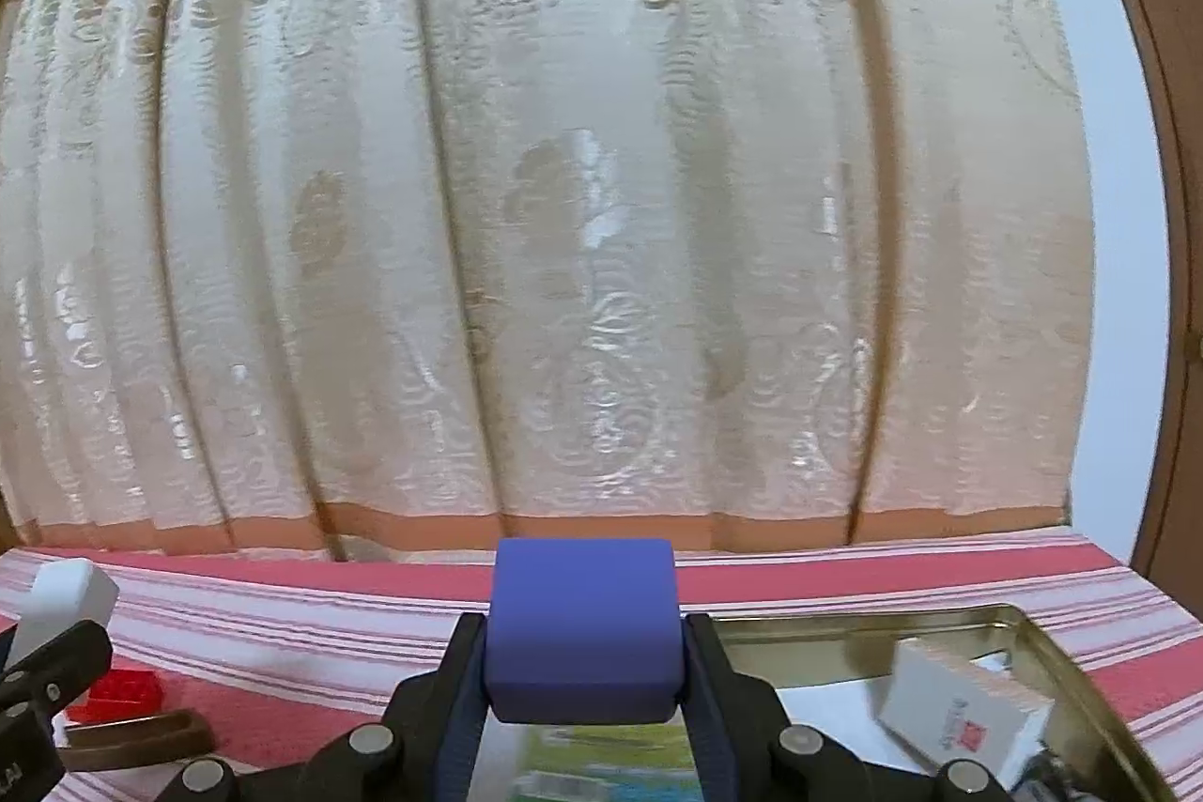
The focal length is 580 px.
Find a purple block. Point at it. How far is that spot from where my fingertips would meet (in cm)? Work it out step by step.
Where the fingertips would meet: pixel (585, 640), depth: about 12.9 cm
Purple block: pixel (586, 631), depth: about 10.9 cm
Ahead = object depth - fingertip depth = 10.9 - 12.9 = -2.0 cm
Right of the fingertips: about 0.0 cm
Down from the fingertips: about -0.7 cm
Distance = sqrt(ahead^2 + right^2 + down^2) = sqrt((-2.0)^2 + 0.0^2 + (-0.7)^2) = 2.1 cm
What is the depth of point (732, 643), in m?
0.262
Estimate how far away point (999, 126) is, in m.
0.288
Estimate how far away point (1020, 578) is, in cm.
35.3
